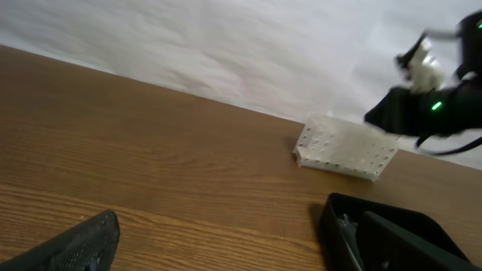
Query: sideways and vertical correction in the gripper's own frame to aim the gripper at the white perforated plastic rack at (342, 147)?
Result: Right by 7.2 inches, down by 6.1 inches
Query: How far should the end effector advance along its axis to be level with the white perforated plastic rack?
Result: 13.9 inches
